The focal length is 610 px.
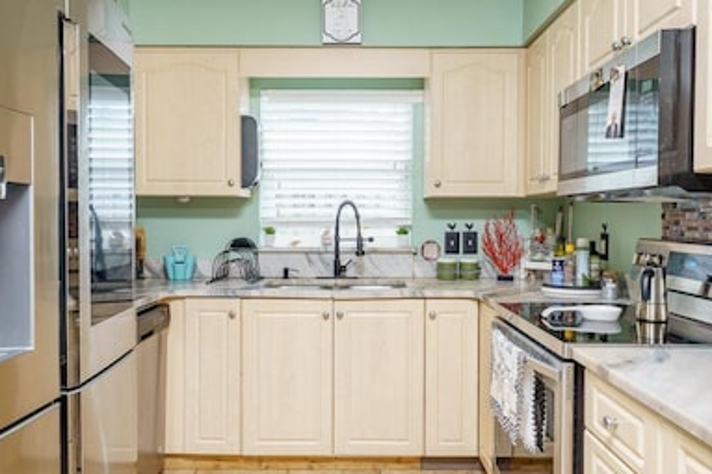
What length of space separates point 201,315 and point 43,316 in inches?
73.6

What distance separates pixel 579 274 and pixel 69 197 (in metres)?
2.38

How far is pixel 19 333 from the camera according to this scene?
110cm

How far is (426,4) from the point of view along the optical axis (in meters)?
3.29

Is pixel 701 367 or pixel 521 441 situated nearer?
pixel 701 367

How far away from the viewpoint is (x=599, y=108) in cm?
211

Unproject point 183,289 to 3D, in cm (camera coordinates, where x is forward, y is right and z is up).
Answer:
(310, -88, -26)

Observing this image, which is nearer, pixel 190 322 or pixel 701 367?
pixel 701 367

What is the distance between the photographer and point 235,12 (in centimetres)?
327

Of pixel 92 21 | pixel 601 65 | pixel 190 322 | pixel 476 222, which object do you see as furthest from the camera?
pixel 476 222

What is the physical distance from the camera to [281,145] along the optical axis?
3.63m

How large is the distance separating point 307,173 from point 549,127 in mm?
1420

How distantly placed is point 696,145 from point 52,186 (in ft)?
5.00

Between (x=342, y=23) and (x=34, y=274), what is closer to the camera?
(x=34, y=274)

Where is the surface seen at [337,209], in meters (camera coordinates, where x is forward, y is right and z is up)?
(3.64, -0.11, 0.17)

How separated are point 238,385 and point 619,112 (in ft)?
6.89

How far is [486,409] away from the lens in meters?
2.91

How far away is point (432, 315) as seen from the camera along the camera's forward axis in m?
2.99

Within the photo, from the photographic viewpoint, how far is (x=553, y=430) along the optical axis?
180 centimetres

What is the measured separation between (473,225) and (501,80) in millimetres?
839

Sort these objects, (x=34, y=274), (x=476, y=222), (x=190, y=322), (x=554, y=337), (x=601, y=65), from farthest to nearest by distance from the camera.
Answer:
(x=476, y=222) → (x=190, y=322) → (x=601, y=65) → (x=554, y=337) → (x=34, y=274)

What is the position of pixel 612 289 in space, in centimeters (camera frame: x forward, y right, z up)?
(270, 113, -23)

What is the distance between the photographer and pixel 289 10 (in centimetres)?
328
